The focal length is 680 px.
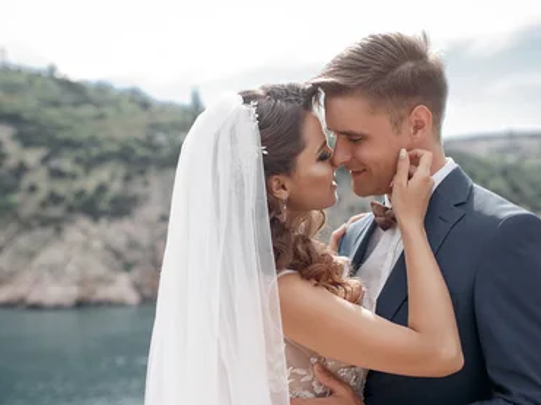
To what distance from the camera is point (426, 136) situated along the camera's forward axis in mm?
2648

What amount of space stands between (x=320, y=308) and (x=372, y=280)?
549mm

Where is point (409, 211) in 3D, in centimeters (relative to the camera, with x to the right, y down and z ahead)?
(49, 3, 243)

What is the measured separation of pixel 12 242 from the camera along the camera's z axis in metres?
71.8

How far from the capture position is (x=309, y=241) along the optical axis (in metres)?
2.69

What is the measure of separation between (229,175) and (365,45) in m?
0.71

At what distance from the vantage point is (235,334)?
7.90ft

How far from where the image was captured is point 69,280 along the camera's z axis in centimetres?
6740

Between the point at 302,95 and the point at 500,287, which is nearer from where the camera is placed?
the point at 500,287

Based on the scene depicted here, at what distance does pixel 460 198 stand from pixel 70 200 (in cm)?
7841

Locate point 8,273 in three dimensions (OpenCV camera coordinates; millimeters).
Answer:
(-27083, 7292, 68665)

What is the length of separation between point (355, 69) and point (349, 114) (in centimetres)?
17

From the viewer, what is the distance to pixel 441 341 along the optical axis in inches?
86.1

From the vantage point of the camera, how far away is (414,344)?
2185 mm

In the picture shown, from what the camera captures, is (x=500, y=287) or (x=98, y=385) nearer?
(x=500, y=287)

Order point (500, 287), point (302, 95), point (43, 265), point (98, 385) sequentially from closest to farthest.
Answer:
point (500, 287)
point (302, 95)
point (98, 385)
point (43, 265)

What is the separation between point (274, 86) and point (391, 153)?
1.70 feet

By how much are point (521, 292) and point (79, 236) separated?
2899 inches

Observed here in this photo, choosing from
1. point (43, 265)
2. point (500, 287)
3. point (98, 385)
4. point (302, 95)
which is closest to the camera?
point (500, 287)

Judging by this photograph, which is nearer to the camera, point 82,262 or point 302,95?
point 302,95

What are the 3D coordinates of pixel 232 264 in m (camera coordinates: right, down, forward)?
(-0.14, 0.22, 2.43)

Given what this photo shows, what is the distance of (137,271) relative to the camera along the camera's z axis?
70.8m

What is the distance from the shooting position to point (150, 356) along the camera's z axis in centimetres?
271
